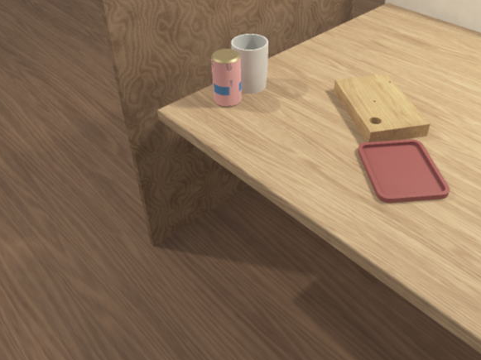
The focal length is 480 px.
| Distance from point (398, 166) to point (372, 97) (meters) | 0.212 meters |
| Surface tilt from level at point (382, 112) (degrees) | 0 deg |
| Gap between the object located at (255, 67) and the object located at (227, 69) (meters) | 0.010 meters |
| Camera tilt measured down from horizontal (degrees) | 42 deg |
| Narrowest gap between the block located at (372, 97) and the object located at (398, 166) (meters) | 0.007 meters |
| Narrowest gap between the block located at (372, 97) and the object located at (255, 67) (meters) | 0.165 meters |
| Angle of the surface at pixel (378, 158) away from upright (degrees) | 90 deg |
